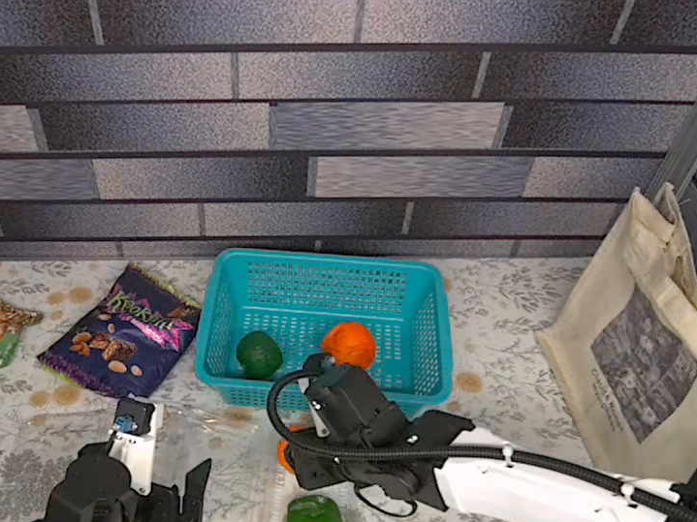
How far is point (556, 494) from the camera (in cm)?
52.8
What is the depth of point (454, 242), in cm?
125.9
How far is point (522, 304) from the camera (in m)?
1.179
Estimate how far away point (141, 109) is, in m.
1.054
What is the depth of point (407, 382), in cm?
107.5
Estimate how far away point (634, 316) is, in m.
0.929
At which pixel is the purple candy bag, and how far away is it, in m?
(127, 342), 1.055 m
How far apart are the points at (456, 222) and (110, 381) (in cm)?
65.2
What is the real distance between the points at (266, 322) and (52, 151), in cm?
43.1
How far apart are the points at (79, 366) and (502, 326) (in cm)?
67.8
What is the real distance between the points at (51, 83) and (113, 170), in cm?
16.8
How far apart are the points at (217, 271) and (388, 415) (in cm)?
47.2
